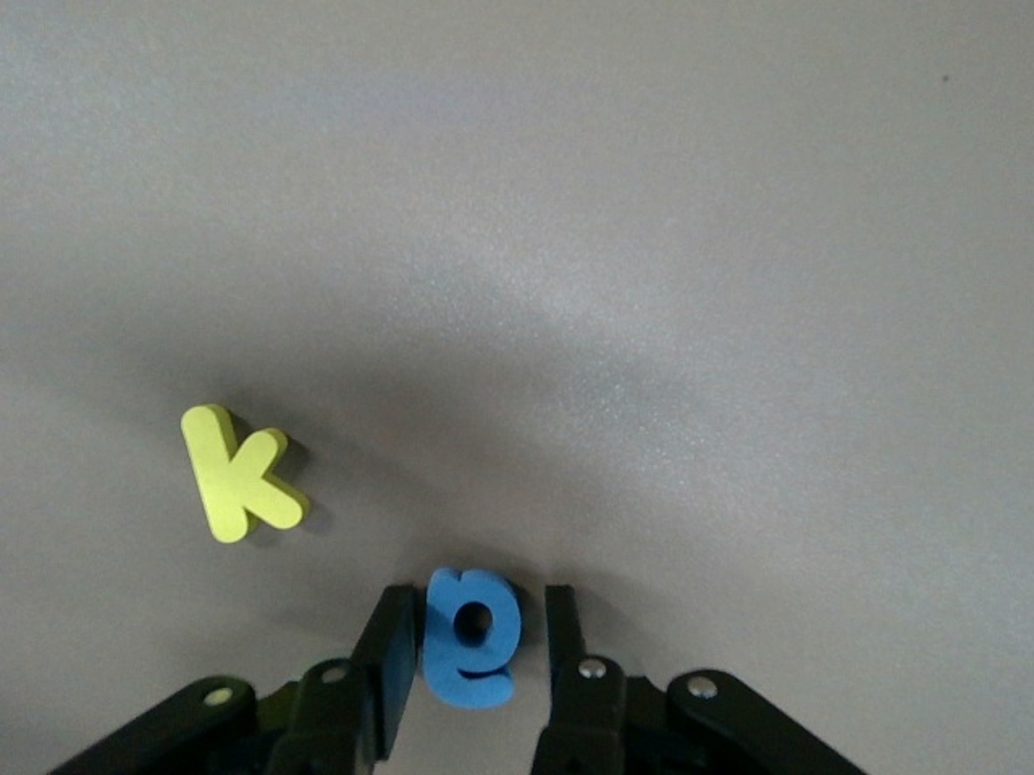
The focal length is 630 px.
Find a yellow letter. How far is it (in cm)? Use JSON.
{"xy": [238, 485], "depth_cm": 14.8}
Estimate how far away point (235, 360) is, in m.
0.154
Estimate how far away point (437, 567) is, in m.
0.159
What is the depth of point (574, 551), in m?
0.160
